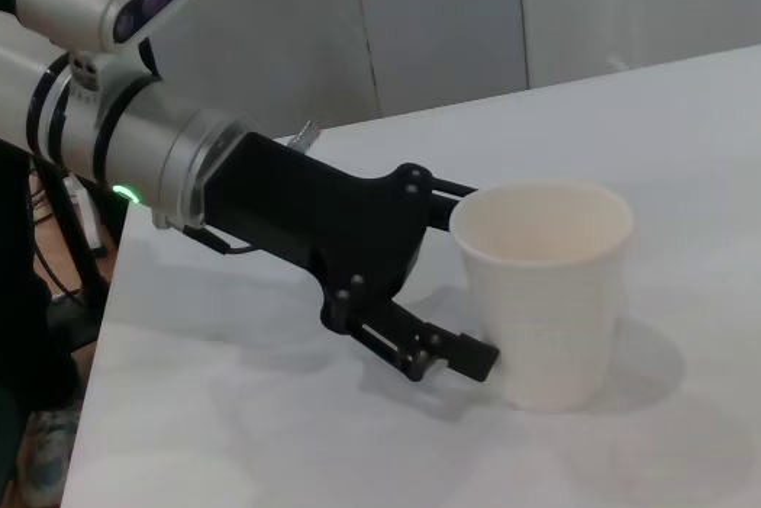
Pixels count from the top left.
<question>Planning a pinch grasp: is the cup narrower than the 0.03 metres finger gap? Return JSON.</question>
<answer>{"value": false}</answer>
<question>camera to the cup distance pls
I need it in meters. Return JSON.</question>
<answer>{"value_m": 0.344}</answer>
